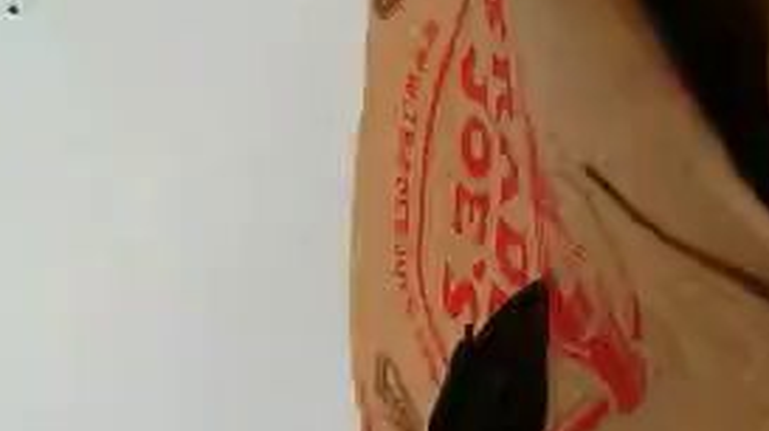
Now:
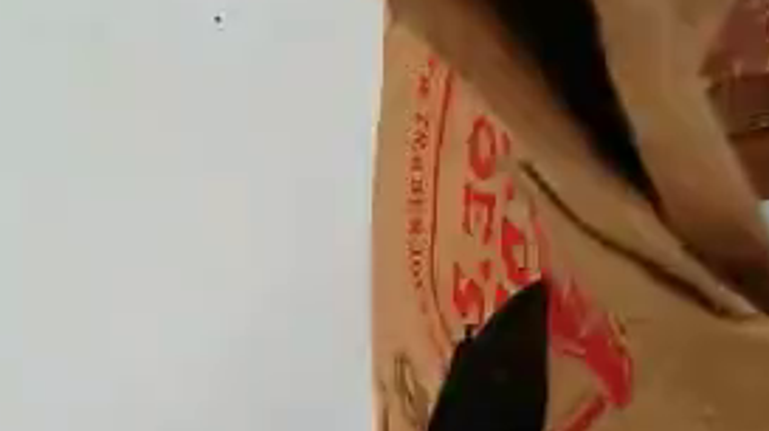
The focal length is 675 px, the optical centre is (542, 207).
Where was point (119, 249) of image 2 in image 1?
out of view
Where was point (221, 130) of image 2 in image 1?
[37, 178]
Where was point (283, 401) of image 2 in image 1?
out of view
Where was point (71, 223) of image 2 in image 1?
out of view
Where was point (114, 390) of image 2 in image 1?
out of view
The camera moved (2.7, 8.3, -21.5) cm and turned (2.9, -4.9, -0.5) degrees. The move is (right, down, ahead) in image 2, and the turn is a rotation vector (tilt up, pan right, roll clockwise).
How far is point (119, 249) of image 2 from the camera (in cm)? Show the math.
Match in image 1: out of view, so can't triangulate
Estimated depth ≈ 78.8 cm
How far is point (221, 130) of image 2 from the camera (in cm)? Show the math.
Match in image 1: (37, 178)
Lens distortion: small
With the camera's turn undone = (37, 178) rotated by (-2.9, 4.9, 0.5) degrees = (122, 209)
Disparity in x = 122 - 221 = -99 px
Pixels from centre = 122 - 542 = -420 px
Depth = (focal length * move right - pixels from centre * move ahead) / disparity = (675 * 2.7 - (-420) * (-21.5)) / (-99) = (1822.5 - 9030) / (-99) = -7207.5 / (-99) = 72.8 cm
